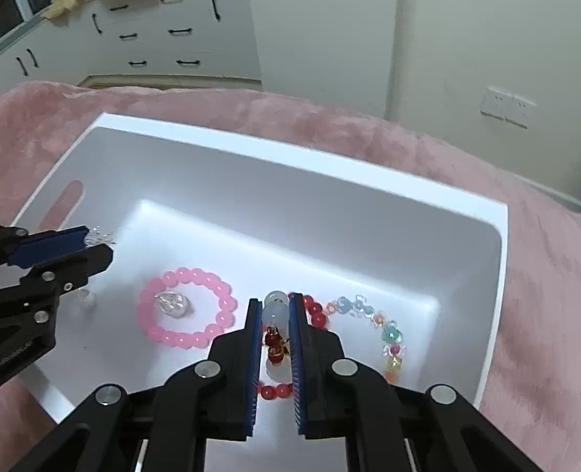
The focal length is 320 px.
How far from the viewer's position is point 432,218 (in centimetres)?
14.8

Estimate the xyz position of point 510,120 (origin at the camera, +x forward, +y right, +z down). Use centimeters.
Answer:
(77.2, 68.4, -34.7)

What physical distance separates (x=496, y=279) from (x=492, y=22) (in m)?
0.834

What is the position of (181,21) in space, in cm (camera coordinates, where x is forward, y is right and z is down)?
(109.8, -46.2, -92.1)

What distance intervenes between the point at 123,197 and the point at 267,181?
0.540ft

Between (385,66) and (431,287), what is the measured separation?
28.16 inches

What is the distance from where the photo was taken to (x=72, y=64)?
4.614 ft

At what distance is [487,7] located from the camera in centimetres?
53.4

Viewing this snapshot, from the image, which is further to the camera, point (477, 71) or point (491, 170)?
point (477, 71)

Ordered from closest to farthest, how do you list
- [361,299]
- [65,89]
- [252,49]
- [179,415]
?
1. [179,415]
2. [361,299]
3. [65,89]
4. [252,49]

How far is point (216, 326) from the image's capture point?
0.714 ft

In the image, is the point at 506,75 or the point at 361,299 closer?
the point at 361,299

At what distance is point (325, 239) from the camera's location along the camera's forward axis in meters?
0.207

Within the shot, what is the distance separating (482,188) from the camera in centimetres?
26.3

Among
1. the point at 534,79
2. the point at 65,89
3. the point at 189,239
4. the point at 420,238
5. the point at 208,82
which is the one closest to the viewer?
the point at 420,238

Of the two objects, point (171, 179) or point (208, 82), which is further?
point (208, 82)

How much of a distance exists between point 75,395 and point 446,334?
0.273 m

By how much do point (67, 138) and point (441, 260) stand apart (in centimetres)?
46.9

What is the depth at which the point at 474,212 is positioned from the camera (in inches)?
5.27

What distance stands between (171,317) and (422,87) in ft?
3.021

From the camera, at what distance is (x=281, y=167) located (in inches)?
6.48

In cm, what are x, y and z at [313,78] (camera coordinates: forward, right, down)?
(83.4, 7.0, -44.6)

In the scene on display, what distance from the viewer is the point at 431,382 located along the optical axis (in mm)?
164
